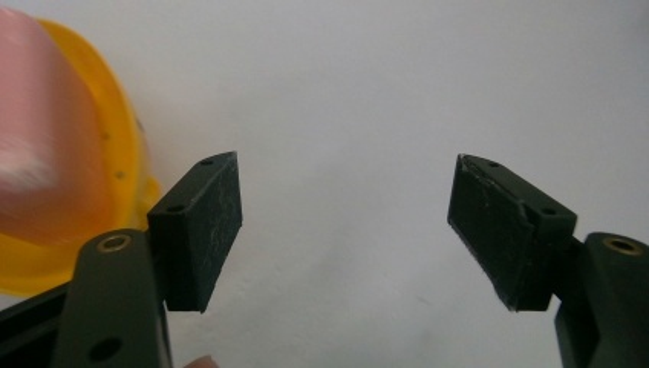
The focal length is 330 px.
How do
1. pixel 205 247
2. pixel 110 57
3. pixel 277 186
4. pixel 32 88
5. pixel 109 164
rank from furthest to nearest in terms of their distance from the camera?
pixel 110 57 → pixel 277 186 → pixel 109 164 → pixel 32 88 → pixel 205 247

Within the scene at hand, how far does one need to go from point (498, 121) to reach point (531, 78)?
5.9cm

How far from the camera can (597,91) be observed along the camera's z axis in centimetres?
26.0

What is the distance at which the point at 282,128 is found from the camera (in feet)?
0.670

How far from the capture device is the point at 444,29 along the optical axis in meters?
0.267

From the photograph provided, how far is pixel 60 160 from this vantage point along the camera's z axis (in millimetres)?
105

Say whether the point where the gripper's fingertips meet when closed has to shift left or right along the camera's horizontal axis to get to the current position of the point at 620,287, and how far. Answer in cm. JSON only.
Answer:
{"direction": "right", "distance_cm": 4.2}

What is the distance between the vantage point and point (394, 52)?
0.812 feet

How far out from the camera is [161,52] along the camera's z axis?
21.5cm

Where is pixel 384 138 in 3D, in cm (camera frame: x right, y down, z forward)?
(3.8, -2.9, 21.2)

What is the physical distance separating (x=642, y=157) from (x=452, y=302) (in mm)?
193

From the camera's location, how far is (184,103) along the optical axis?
0.201m

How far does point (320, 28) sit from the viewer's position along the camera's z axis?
24.7 centimetres

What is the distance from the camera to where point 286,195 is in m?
0.185

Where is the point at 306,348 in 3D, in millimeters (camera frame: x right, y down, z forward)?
(-8, 76, 153)

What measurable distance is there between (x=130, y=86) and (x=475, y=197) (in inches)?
7.97

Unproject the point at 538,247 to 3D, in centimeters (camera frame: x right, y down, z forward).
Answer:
(4.8, 1.4, 7.4)

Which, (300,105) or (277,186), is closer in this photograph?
(277,186)

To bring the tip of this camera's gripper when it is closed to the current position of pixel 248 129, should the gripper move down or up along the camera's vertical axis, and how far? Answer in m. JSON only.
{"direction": "up", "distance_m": 0.035}

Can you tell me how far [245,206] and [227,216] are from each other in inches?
3.17

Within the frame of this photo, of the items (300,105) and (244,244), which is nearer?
(244,244)

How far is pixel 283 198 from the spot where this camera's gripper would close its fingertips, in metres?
0.079

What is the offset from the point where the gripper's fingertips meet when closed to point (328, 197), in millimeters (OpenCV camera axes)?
(-8, 5, 77)

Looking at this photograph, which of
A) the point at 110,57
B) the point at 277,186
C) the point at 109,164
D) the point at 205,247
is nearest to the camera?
the point at 205,247

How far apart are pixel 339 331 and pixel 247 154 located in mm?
108

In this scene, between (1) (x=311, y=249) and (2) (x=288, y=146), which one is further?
(2) (x=288, y=146)
